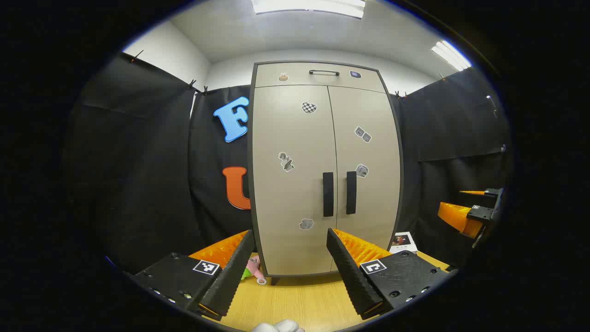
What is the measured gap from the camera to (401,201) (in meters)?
0.41

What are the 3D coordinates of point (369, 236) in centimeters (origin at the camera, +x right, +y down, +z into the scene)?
(27.7, 28.2, 43.3)

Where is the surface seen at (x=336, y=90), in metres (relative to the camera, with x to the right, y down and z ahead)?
(0.149, -0.308, 0.431)

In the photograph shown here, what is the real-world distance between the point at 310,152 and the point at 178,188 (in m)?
0.79

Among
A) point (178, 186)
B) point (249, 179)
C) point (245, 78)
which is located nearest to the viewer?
point (249, 179)

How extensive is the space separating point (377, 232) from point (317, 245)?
228mm

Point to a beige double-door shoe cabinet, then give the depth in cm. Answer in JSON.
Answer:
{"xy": [322, 138], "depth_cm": 42.5}

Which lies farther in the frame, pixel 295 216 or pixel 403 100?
pixel 403 100

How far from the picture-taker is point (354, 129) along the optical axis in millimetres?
429

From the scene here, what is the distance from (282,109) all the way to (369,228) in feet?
1.78

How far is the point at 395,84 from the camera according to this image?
3.529 ft

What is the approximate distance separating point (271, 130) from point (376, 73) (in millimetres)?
554

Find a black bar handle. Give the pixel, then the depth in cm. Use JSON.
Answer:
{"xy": [324, 73], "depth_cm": 43.2}

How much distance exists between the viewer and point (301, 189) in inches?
16.60

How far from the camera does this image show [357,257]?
8.3 centimetres

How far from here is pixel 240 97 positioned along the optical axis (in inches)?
33.76

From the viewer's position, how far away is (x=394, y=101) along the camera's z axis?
0.88 m

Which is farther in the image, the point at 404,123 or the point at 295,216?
the point at 404,123

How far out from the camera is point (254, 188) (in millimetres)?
417
